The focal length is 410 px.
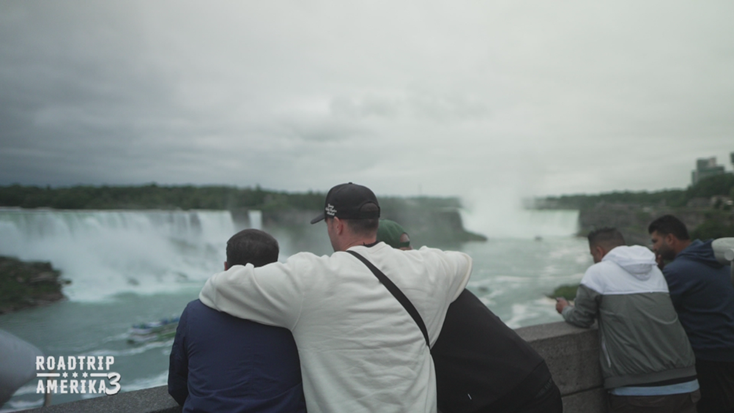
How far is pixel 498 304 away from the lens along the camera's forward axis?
3759 centimetres

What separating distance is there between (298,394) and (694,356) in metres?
2.96

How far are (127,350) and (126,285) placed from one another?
28341mm

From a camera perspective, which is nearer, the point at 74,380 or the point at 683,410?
the point at 683,410

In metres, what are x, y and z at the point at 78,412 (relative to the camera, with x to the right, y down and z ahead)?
(-1.52, 1.09, 2.18)

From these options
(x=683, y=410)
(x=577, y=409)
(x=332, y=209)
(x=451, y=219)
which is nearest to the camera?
(x=332, y=209)

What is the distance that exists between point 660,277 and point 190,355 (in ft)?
10.0

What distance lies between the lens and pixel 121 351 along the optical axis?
25.7 metres

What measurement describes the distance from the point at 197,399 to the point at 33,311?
1857 inches

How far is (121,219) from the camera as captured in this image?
41031 mm

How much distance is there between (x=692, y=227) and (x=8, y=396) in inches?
554

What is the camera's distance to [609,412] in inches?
125

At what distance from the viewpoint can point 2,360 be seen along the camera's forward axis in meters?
1.56

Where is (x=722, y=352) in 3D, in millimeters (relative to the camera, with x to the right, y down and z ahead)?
(2664, 1095, 3088)

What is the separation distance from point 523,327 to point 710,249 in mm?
1513

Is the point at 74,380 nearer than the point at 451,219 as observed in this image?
Yes

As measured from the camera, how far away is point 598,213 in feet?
49.6

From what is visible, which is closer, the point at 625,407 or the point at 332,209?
the point at 332,209

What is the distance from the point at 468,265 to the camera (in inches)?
77.8

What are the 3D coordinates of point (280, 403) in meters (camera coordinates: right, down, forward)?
(-0.34, 0.77, 1.62)

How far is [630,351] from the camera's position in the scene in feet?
9.29

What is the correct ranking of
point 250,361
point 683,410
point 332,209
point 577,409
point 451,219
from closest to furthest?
1. point 250,361
2. point 332,209
3. point 683,410
4. point 577,409
5. point 451,219

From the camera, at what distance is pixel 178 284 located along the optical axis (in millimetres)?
52094
